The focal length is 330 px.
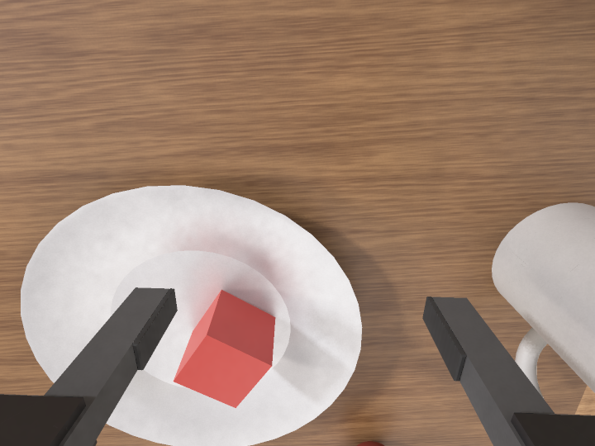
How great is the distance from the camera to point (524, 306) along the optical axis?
0.164 m

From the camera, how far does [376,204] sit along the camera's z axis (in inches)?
6.77

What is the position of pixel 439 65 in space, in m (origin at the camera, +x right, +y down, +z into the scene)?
(0.062, -0.069, 0.146)

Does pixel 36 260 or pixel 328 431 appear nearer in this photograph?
pixel 36 260

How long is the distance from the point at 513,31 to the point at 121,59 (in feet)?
0.549

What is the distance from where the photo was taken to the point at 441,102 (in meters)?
0.152

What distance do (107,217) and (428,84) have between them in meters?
0.160

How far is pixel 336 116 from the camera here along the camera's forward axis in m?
0.154

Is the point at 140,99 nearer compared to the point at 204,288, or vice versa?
the point at 140,99

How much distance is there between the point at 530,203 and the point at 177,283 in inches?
7.61

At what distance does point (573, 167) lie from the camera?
16.5 centimetres

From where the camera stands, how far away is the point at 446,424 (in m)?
0.243

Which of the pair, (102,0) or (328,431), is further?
(328,431)

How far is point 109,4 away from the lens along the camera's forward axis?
135mm

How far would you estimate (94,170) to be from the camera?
0.163 meters

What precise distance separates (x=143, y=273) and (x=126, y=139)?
0.072 m

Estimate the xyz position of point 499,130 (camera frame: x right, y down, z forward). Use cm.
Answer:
(9.6, -4.4, 15.7)
